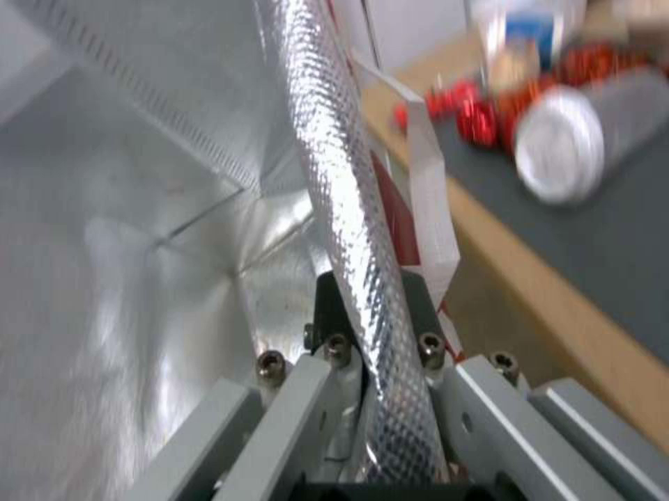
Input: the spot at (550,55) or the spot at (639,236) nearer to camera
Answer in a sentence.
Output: The spot at (639,236) is in front.
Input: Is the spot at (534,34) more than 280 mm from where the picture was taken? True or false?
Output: True
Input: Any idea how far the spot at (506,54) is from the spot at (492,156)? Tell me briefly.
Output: Around 230 mm.
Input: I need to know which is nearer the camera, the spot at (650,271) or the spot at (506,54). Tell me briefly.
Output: Should be the spot at (650,271).
